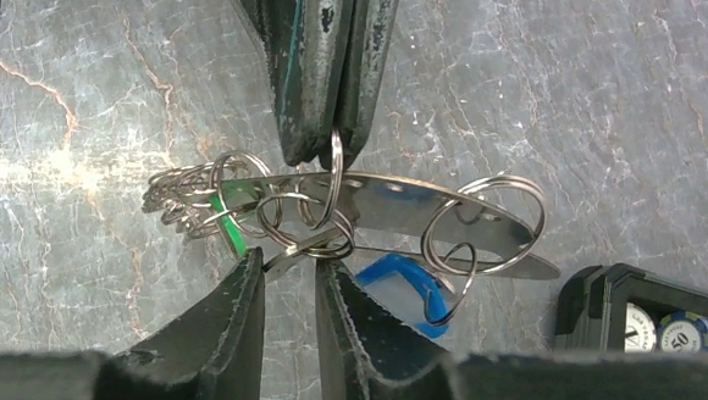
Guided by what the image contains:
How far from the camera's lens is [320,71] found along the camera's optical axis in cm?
9.2

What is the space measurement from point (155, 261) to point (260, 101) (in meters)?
0.13

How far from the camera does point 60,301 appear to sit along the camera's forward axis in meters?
0.30

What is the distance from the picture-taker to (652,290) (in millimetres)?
347

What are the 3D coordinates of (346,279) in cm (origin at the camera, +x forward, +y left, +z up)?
(11.7, 0.2, -1.8)

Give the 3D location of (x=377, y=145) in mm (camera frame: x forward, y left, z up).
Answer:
(379, -16, 39)

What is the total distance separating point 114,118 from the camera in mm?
332

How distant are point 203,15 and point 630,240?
0.36 metres

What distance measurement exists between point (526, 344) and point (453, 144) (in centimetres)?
14.9

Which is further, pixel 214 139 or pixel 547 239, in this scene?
pixel 547 239

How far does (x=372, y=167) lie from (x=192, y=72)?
14.2 cm

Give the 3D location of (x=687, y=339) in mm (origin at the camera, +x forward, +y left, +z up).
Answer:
(343, -201, -85)

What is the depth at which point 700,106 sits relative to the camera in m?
0.47

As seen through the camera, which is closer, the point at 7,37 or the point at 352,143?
the point at 352,143

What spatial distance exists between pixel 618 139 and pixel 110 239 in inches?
15.13

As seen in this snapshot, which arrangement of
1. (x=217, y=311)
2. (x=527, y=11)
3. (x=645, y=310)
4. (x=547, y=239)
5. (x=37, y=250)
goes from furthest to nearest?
(x=527, y=11), (x=547, y=239), (x=645, y=310), (x=37, y=250), (x=217, y=311)

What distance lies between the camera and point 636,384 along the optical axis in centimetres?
3.5

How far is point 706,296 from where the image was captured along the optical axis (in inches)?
14.06

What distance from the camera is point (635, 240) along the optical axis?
0.42 meters

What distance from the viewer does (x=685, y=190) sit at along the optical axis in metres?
0.44

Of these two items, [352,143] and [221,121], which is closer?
[352,143]

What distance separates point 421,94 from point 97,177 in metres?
0.23

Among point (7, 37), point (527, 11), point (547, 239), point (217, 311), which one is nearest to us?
point (217, 311)
